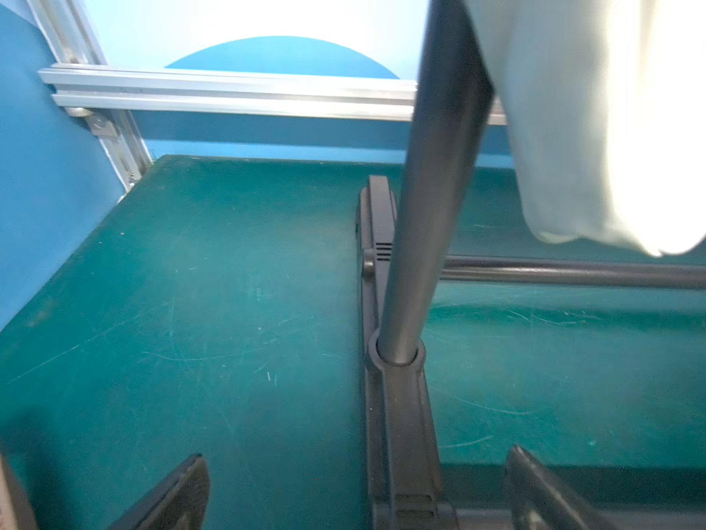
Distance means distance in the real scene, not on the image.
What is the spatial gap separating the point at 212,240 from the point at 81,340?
0.12 meters

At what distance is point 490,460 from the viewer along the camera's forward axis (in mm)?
157

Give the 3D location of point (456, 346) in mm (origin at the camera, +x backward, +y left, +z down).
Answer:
(-204, -73, 54)

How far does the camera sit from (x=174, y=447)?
0.512 ft

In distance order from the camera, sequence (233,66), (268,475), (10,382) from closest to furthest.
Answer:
(268,475) → (10,382) → (233,66)

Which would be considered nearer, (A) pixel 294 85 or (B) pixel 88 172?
(A) pixel 294 85

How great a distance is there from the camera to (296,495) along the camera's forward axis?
5.62 inches

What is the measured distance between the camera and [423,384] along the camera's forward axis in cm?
15.1

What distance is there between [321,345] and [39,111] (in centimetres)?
35.3

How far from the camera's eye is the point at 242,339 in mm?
203

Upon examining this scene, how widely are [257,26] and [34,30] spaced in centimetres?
20.5

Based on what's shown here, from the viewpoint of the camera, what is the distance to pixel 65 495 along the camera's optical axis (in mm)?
140

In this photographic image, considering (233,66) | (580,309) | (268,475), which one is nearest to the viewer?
(268,475)

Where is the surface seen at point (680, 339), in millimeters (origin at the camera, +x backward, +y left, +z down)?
(-218, -245, 52)

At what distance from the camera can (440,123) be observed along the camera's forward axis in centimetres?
8.2

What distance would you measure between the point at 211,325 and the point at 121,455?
0.08 m

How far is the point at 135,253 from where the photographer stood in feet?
0.84

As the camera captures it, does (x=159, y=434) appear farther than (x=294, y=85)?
No

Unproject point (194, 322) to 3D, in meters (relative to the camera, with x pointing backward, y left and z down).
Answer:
(-0.211, 0.114, 0.039)

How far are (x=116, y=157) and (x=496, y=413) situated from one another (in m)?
0.47

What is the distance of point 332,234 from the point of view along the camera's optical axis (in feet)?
0.93

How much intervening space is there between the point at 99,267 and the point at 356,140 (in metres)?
0.29

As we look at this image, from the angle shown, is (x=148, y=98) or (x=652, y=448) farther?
(x=148, y=98)
